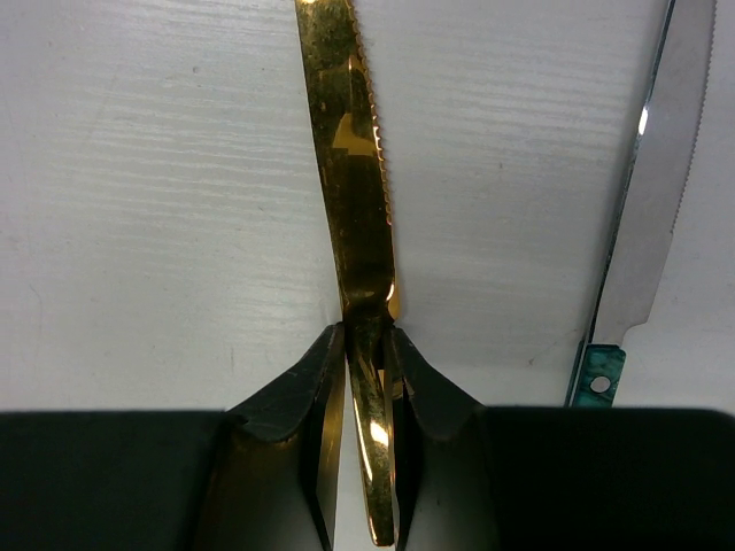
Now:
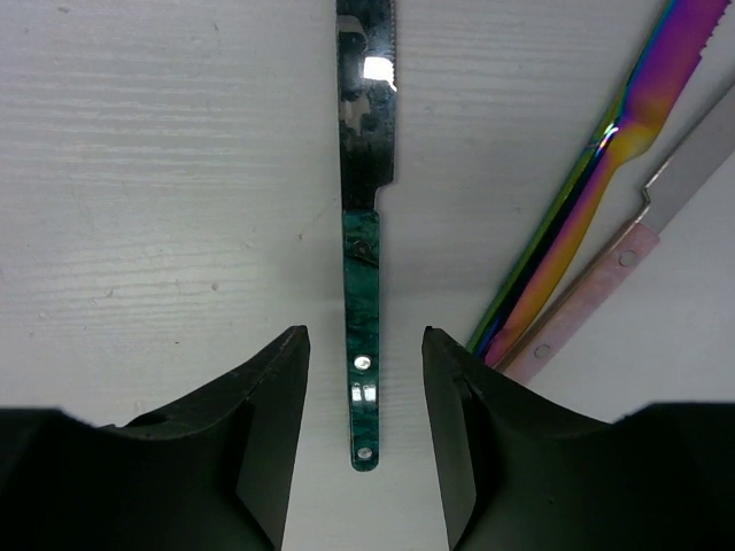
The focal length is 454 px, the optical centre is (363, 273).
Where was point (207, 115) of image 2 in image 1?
[470, 244]
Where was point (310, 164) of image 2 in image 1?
[560, 296]
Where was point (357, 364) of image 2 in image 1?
hidden
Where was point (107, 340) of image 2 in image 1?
hidden
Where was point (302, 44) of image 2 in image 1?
[582, 187]
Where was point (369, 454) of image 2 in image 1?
out of view
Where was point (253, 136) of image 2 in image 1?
[510, 266]
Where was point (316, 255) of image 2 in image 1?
[542, 380]
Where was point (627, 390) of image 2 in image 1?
out of view
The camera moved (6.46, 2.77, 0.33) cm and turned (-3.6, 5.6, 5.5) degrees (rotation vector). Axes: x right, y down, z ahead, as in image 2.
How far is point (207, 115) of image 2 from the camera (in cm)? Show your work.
In image 1: (470, 244)
Lens distortion: small
With the camera's turn undone = (470, 244) rotated by (3.6, -5.6, -5.5) degrees = (420, 208)
Disparity in x = 420 - 207 = 213 px
Pixels from centre = 420 - 363 = 57 px
Depth = (focal length * move right - pixels from centre * move ahead) / disparity = (454 * 6.46 - 57 * 0.33) / 213 = (2932.84 - 18.81) / 213 = 2914.03 / 213 = 13.7 cm
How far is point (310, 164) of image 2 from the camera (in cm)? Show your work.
In image 1: (560, 296)
Lens distortion: small
With the camera's turn undone = (560, 296) rotated by (3.6, -5.6, -5.5) degrees = (509, 251)
Disparity in x = 509 - 310 = 199 px
Pixels from centre = 509 - 363 = 146 px
Depth = (focal length * move right - pixels from centre * move ahead) / disparity = (454 * 6.46 - 146 * 0.33) / 199 = (2932.84 - 48.18) / 199 = 2884.66 / 199 = 14.5 cm
